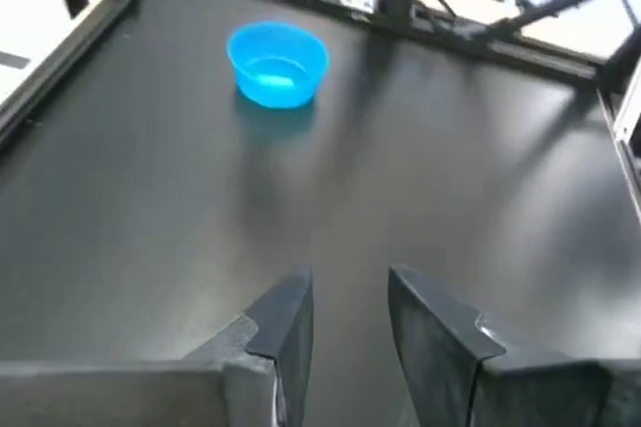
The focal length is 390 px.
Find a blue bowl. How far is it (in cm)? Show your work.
Position in the image: (276, 52)
Endpoints: (229, 40), (318, 85)
Size in the image = √((318 - 229)² + (85 - 40)²) = 100 px
Physical size ≈ 12.6 cm
Depth = focal length × physical size / size in the image = 390 × 12.6 / 100 = 49.1 cm
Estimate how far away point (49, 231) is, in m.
0.35
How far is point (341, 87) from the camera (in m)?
0.55
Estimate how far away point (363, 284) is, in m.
0.39
